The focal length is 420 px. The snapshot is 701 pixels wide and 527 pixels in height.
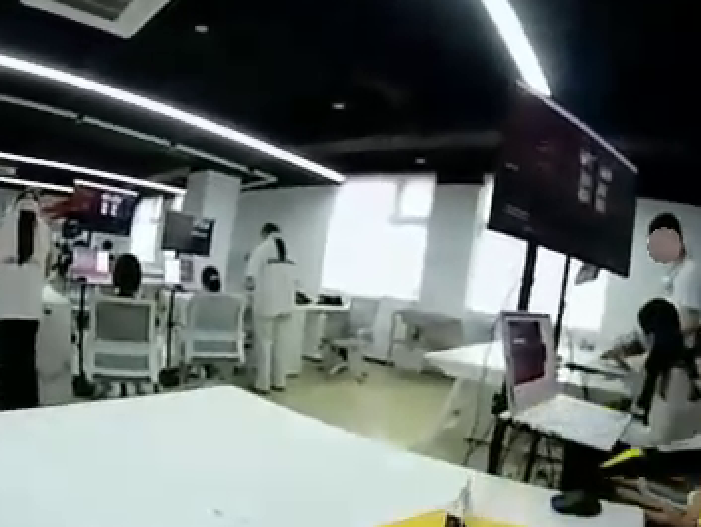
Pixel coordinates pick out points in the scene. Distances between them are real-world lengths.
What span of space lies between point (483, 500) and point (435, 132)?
415.3 centimetres

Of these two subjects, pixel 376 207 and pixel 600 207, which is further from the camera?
pixel 376 207

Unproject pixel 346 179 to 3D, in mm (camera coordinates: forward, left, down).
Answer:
(6167, 90, -1228)

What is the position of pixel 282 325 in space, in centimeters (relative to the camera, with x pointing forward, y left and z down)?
(387.5, 64.0, 55.3)

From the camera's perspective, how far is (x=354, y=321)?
5085 millimetres

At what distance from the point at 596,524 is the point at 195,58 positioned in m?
3.96

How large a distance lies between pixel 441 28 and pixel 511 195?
233.6 centimetres

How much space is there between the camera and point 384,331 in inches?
209.83

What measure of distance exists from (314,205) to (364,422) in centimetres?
389.8

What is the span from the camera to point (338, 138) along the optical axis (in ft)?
16.24

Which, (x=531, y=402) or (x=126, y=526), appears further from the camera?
(x=531, y=402)

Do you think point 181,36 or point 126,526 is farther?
point 181,36

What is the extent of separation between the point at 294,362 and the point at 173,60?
3188 mm

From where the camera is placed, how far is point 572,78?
2.58 m

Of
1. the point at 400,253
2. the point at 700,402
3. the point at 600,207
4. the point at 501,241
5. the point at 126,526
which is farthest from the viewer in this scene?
the point at 400,253

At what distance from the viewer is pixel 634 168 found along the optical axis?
100.7 cm

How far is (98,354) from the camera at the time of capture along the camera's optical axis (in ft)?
7.28

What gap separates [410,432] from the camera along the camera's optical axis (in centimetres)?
297.9

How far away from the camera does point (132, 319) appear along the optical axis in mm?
2288

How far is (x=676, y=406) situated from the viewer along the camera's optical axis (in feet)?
3.84

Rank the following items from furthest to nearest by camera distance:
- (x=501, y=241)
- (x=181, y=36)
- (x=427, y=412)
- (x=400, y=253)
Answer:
(x=400, y=253), (x=501, y=241), (x=427, y=412), (x=181, y=36)

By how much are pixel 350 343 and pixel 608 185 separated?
387.0cm

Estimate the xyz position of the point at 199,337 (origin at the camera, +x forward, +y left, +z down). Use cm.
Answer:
(306.1, 118.0, 51.7)
